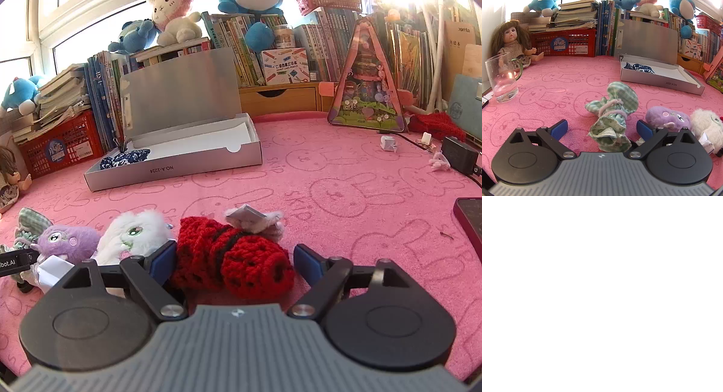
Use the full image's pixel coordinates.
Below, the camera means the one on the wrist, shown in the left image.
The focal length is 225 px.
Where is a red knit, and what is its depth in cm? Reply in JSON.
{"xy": [229, 256], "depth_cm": 11.2}
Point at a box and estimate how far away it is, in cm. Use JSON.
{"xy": [178, 172], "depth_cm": 31.8}
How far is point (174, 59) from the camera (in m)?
0.483
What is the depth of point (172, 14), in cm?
48.1
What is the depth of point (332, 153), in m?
0.322
